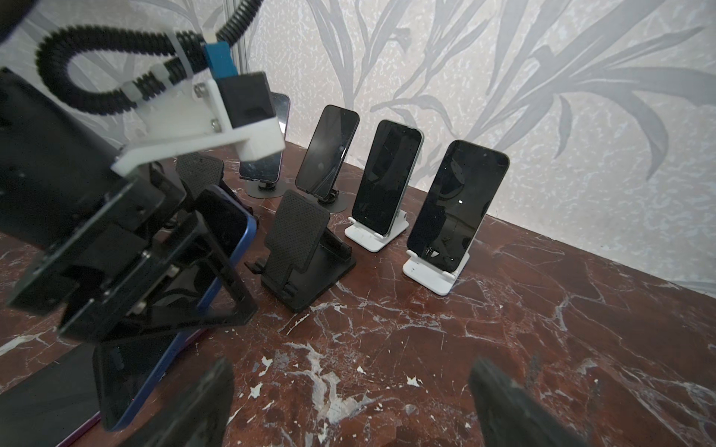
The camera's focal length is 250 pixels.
the blue-cased phone at [228, 221] distance from viewpoint - 7in
side shift to align with the empty black phone stand at [301, 247] - left 2in
lateral move to align with the blue-cased phone at [228, 221] - left 3in
